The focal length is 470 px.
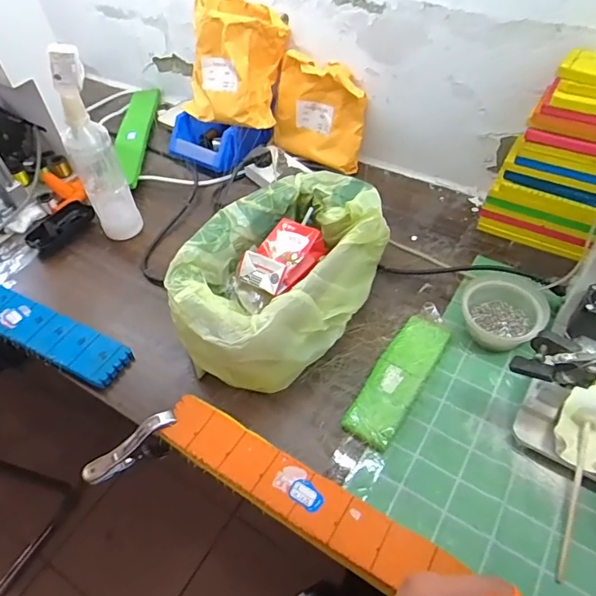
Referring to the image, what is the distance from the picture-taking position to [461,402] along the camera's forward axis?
1.759 feet

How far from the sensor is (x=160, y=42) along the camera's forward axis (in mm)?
932

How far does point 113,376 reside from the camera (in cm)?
58.5

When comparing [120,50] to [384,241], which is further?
[120,50]

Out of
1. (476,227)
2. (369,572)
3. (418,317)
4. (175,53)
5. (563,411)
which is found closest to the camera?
(369,572)

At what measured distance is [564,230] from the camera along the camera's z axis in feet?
2.030

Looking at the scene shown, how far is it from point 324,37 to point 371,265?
389mm

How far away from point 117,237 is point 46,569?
78.9cm

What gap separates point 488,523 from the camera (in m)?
0.454

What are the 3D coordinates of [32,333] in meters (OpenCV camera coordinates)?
(-0.356, 0.048, 0.629)

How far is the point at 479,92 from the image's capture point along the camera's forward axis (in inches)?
25.88

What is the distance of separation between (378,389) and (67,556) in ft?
3.003

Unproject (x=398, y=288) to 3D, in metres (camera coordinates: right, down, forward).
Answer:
(0.140, -0.013, 0.651)

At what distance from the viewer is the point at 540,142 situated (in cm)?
58.3

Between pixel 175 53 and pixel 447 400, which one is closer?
pixel 447 400

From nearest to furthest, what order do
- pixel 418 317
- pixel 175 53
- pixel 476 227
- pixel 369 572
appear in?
pixel 369 572
pixel 418 317
pixel 476 227
pixel 175 53

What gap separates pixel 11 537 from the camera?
45.01 inches

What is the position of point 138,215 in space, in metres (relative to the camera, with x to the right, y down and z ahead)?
(-0.257, -0.132, 0.758)

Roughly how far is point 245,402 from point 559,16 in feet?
1.937

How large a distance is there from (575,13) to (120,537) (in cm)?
125.1

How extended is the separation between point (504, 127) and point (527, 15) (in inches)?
5.51

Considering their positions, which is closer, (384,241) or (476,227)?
(384,241)

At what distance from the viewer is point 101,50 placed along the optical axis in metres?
1.037
